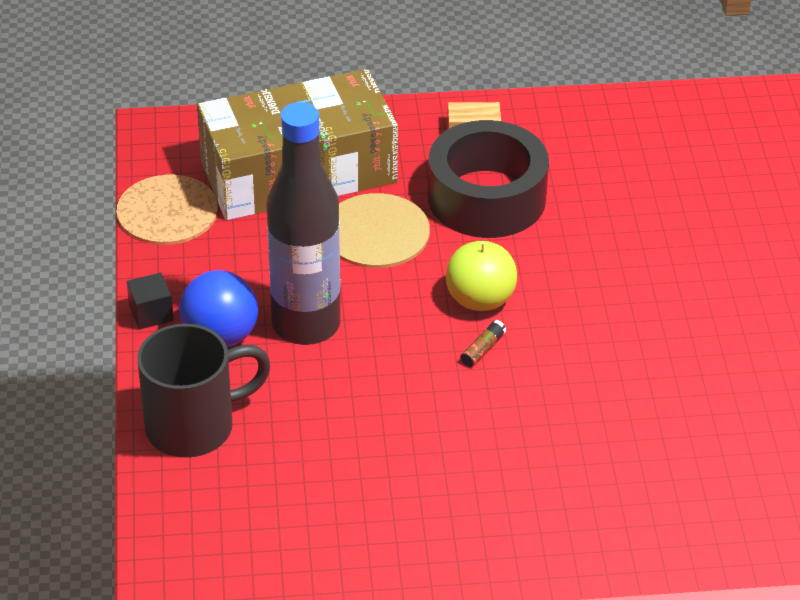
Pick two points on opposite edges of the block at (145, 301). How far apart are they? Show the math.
Physical size ~ 3.7 cm
Endpoints: (129, 306), (171, 295)
Size in the image = sqrt((171 - 129)**2 + (306 - 295)**2) = 43 px
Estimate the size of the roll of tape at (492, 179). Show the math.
Physical size ~ 10.7 cm
Endpoints: (428, 179), (547, 179)
Size in the image = 547 - 428 = 119 px
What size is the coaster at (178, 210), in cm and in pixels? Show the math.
Physical size ~ 9.1 cm
Endpoints: (117, 210), (217, 210)
Size in the image = 217 - 117 = 100 px
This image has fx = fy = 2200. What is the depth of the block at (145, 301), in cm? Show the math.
Depth = focal length * physical size / size in the image = 2200 * 3.7 / 43 = 189.3 cm
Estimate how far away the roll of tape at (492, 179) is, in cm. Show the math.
Depth = focal length * physical size / size in the image = 2200 * 10.7 / 119 = 197.8 cm
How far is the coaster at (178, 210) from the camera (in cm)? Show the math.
Depth = focal length * physical size / size in the image = 2200 * 9.1 / 100 = 200.2 cm
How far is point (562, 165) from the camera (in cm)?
206.2
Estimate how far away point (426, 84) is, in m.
3.111
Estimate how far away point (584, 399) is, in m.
1.847
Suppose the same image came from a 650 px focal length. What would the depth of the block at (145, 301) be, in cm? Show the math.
Depth = focal length * physical size / size in the image = 650 * 3.7 / 43 = 55.9 cm
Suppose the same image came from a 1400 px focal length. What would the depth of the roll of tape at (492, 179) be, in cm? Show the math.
Depth = focal length * physical size / size in the image = 1400 * 10.7 / 119 = 125.9 cm
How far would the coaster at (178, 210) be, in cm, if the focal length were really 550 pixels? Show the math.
Depth = focal length * physical size / size in the image = 550 * 9.1 / 100 = 50.0 cm
